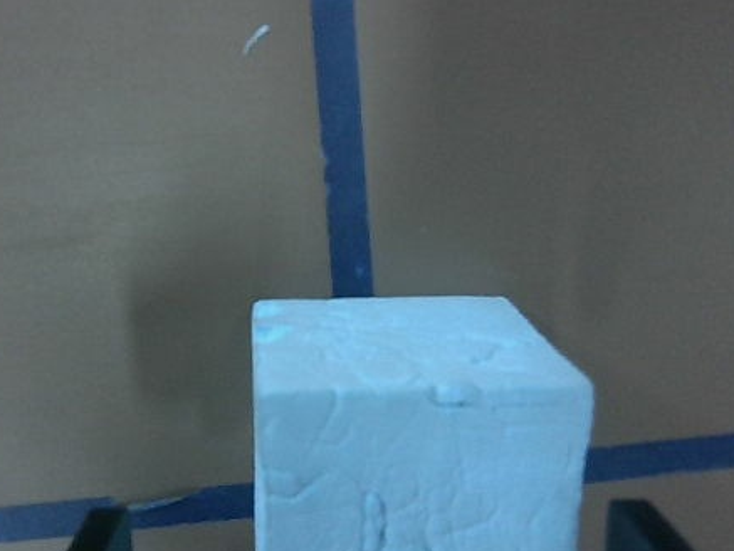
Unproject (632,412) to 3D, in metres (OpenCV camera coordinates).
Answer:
(0.067, 0.034, 0.205)

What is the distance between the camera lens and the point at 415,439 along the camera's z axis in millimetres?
134

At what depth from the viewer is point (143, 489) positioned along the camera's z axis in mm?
195

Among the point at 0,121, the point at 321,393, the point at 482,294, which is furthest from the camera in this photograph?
the point at 482,294

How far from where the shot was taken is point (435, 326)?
168 millimetres

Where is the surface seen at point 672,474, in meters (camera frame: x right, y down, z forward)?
(0.079, 0.051, 0.211)

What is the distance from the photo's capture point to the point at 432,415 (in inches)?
5.27

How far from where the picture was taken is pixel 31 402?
18.6 centimetres

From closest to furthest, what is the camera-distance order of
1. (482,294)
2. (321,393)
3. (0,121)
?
(321,393) < (0,121) < (482,294)

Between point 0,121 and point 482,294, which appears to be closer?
point 0,121

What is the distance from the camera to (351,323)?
0.168m

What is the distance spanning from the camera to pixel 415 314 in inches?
6.94

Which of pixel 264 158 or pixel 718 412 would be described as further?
pixel 718 412

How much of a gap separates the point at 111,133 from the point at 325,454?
0.296ft

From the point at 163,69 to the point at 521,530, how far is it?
120 mm

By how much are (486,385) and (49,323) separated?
107 mm

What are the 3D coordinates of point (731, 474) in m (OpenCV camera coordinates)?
(0.094, 0.051, 0.213)

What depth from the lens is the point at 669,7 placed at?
7.13 inches

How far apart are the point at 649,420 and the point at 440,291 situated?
0.065m

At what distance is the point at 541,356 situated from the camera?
0.494ft

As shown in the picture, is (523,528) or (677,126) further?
(677,126)

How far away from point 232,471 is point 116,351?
42 mm
